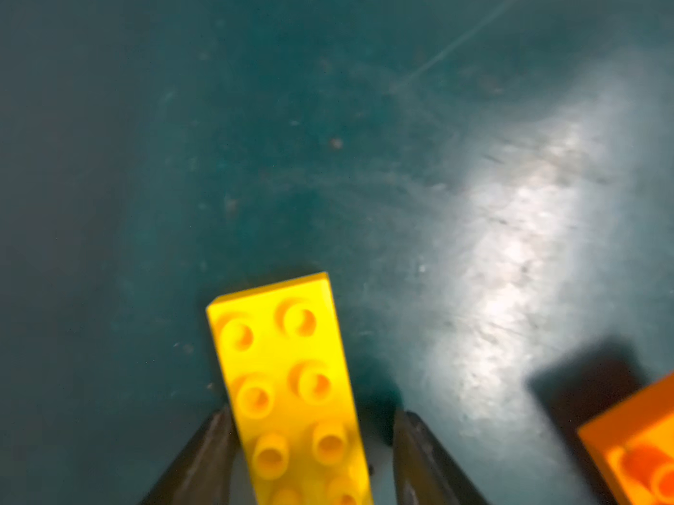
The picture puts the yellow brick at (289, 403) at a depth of 83 mm.
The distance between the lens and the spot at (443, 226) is 92 mm.
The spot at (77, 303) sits 88 mm from the camera.
